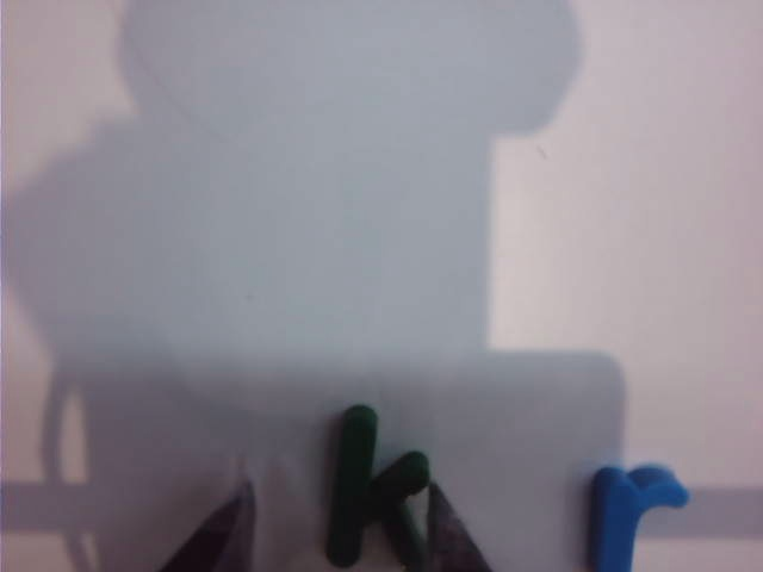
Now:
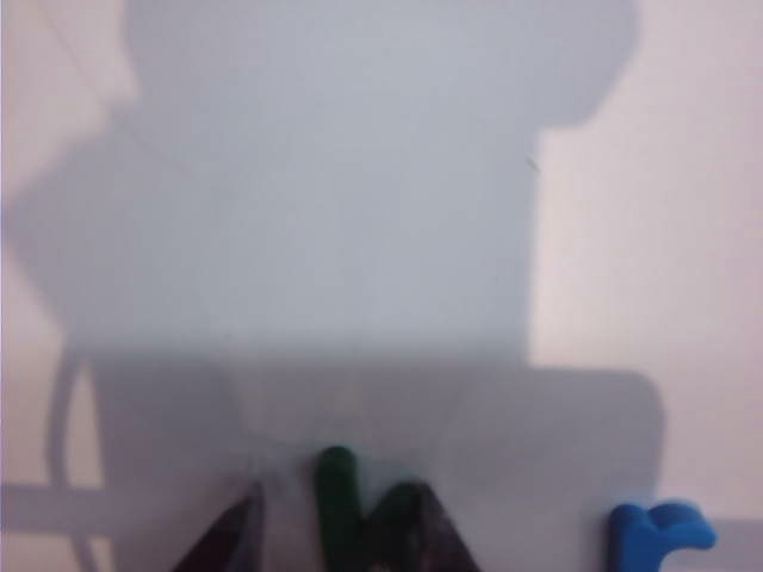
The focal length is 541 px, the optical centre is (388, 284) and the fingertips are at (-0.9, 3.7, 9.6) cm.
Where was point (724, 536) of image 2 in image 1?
[695, 498]
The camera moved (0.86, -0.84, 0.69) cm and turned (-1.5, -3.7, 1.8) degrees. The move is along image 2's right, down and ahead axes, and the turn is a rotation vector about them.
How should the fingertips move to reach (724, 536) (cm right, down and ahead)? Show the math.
Match in image 1: (695, 498)
Lens distortion: small
Corrected for the turn = (695, 498) rotated by (1.5, 3.7, -1.8) degrees = (746, 479)
Parallax in y = 479 - 536 = -57 px
Pixels from centre = 479 - 284 = 195 px
Depth = (focal length * move down - pixels from centre * move ahead) / parallax = (541 * (-0.84) - 195 * 0.69) / (-57) = (-454.44 - 134.55) / (-57) = -588.99 / (-57) = 10.3 cm
Right of the camera = (x - centre x) * depth / focal length = (724 - 388) * 10.3 / 541 = 6.4 cm
Down from the camera = (y - centre y) * depth / focal length = (536 - 284) * 10.3 / 541 = 4.8 cm
From the fingertips = (right, down, depth) - fingertips = (6.4, 4.8, 10.3) - (-0.9, 3.7, 9.6) = (7.3, 1.1, 0.7) cm
Between the fingers? no
